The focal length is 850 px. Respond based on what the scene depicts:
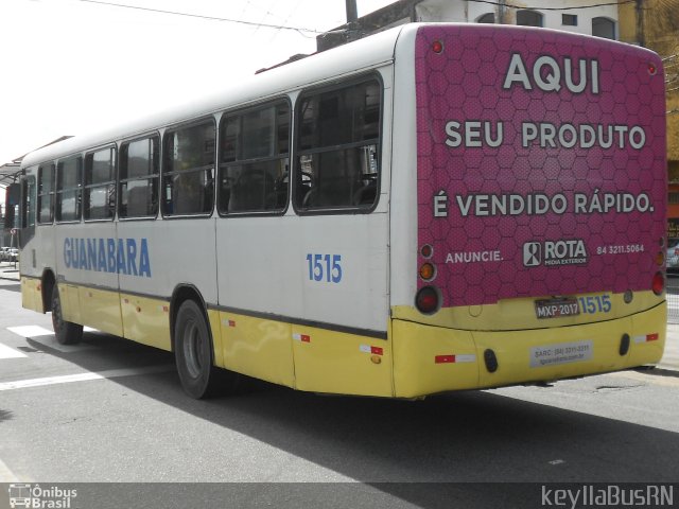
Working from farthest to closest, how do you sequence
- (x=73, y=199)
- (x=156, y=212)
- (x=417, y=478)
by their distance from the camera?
(x=73, y=199)
(x=156, y=212)
(x=417, y=478)

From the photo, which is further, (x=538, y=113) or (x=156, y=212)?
(x=156, y=212)

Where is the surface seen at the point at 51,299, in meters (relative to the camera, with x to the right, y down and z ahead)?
(-4.57, 0.72, 13.48)

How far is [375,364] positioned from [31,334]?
35.3 ft

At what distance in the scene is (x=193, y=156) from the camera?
341 inches

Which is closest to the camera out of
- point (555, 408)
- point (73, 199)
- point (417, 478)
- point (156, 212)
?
point (417, 478)

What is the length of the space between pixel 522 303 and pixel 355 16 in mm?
13739

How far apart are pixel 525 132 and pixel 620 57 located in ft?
3.75

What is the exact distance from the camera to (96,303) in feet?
37.2

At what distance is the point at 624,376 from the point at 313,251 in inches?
175

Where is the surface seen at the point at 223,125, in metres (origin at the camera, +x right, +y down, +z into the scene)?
(-1.10, -1.22, 8.04)

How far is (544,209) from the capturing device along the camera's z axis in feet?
20.0

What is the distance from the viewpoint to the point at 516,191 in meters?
5.99

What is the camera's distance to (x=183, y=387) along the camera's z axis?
30.0 feet

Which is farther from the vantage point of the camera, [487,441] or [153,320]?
[153,320]

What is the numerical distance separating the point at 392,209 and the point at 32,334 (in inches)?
435

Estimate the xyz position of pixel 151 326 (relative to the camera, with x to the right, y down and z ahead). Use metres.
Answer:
(-2.15, 0.82, 9.67)

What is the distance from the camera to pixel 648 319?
6625 mm

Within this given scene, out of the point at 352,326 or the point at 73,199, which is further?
the point at 73,199

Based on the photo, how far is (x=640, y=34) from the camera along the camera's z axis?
30328 millimetres

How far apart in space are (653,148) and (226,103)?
12.5ft

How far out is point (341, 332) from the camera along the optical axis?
6.25 meters

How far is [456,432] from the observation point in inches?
271
